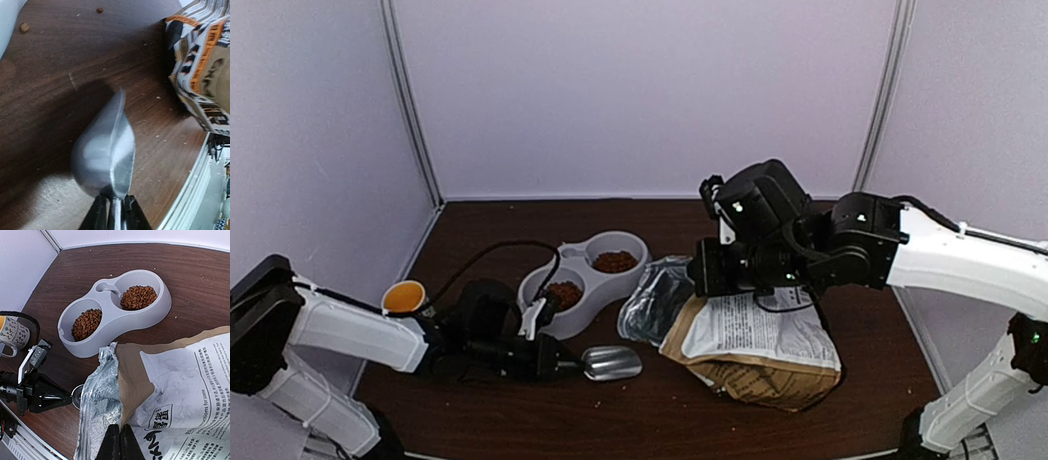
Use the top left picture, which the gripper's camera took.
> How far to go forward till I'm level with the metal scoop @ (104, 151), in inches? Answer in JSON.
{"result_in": 0.5}
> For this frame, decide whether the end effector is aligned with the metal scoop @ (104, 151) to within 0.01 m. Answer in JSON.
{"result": false}
